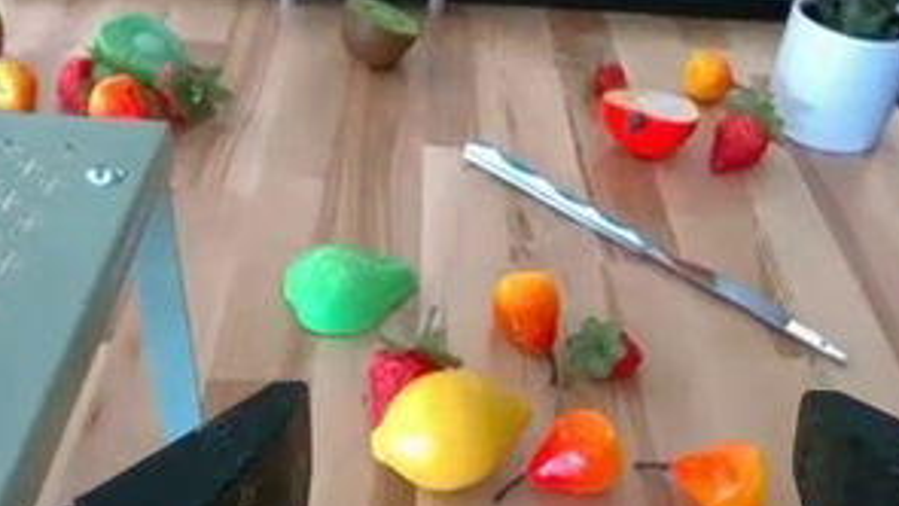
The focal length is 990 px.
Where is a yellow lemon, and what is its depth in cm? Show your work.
Location: (452, 422)
Opposite edges: (398, 398), (501, 463)
Size in pixels = √((501 - 398)² + (463 - 398)²) = 122 px
Real size ≈ 4.5 cm
Distance from the camera = focal length · real size / size in pixels = 990 · 4.5 / 122 = 36.5 cm
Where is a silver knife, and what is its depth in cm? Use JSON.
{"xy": [479, 150], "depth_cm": 55.3}
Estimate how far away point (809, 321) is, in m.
0.473
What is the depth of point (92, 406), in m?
0.394
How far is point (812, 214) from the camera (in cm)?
54.5
